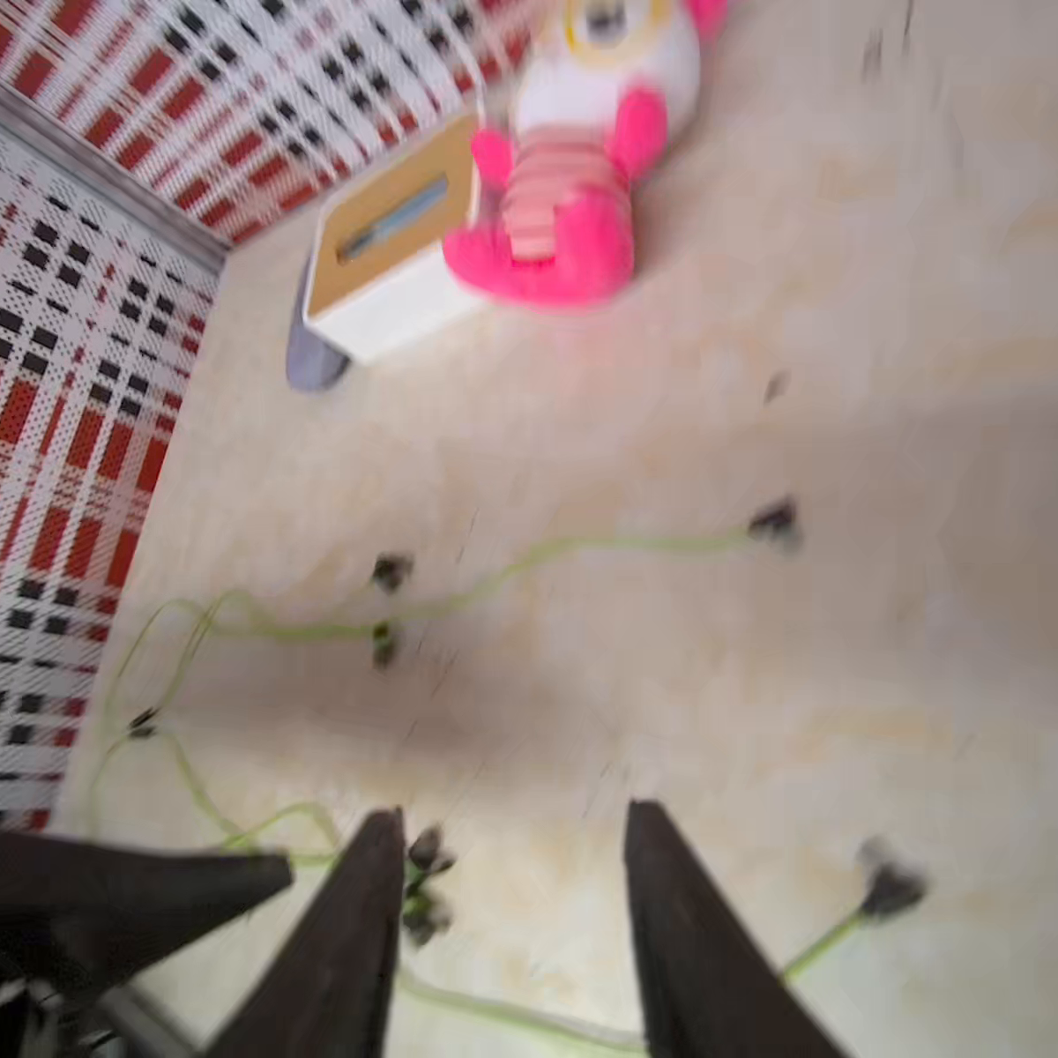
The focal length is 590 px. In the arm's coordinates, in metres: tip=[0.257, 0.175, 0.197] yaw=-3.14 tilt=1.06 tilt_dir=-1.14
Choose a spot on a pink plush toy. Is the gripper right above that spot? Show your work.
Pink plush toy: pixel (610, 85)
Going straight down, the gripper lands at: (798, 846)
Error right in the image ≈ -0.011 m
Error up in the image ≈ 0.354 m
Image right, in the arm's axes = (cos(yaw), sin(yaw)) = (cos(-3.14), sin(-3.14)) = (-1.000, -0.002)
Image up, in the arm's axes = (-sin(yaw), cos(yaw)) = (0.002, -1.000)
Move = error right × image right + error up × image up = -0.011 × (-1.000, -0.002) + 0.354 × (0.002, -1.000) = (0.012, -0.354) m
New position = tip + move = (0.257, 0.175) + (0.012, -0.354) = (0.269, -0.179) m
Distance to move = √(0.012² + (-0.354)²) = 0.354 m
Lined up (within 0.02 m)? 0.354 ≥ 0.02, so no
